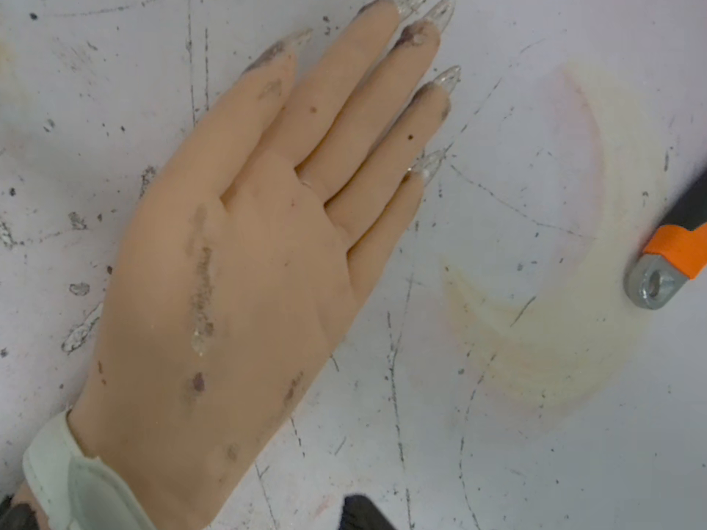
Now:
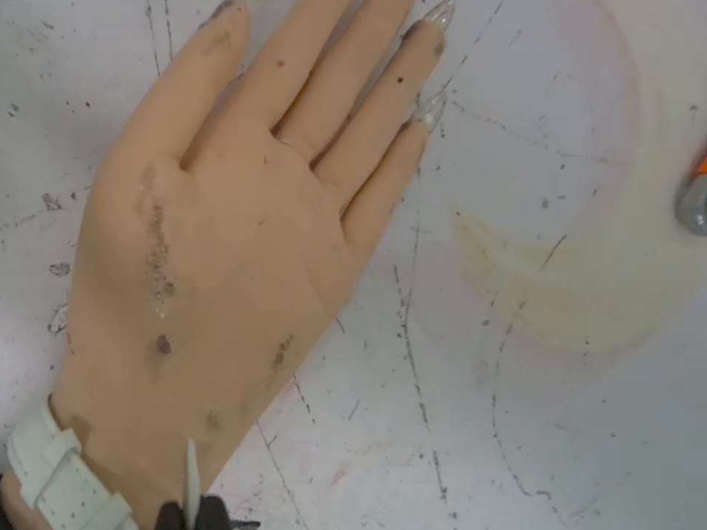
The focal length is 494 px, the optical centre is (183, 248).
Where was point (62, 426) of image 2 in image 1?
[87, 453]
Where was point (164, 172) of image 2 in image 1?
[213, 214]
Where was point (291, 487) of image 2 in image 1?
[278, 517]
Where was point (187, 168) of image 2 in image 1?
[227, 207]
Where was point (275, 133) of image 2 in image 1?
[298, 173]
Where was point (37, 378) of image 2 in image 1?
[45, 396]
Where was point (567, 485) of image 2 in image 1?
[516, 525]
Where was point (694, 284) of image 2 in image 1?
[633, 350]
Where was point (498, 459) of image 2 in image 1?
[461, 499]
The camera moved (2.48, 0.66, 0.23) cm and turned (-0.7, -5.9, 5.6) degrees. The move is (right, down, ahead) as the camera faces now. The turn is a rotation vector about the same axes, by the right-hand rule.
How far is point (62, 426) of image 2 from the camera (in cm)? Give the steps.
Same point in image 1: (87, 453)
Lens distortion: small, but non-square pixels can throw off triangulation
Depth ≈ 13.2 cm
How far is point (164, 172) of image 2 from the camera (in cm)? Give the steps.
Same point in image 1: (213, 214)
Lens distortion: small
Without the rotation = (213, 214) rotated by (0.7, 5.9, -5.6) degrees = (261, 202)
Parallax in x = 261 - 164 = 97 px
Pixels from centre = 261 - 183 = 78 px
Depth = (focal length * move right - pixels from centre * move ahead) / parallax = (494 * 2.48 - 78 * 0.23) / 97 = (1225.12 - 17.94) / 97 = 1207.18 / 97 = 12.4 cm
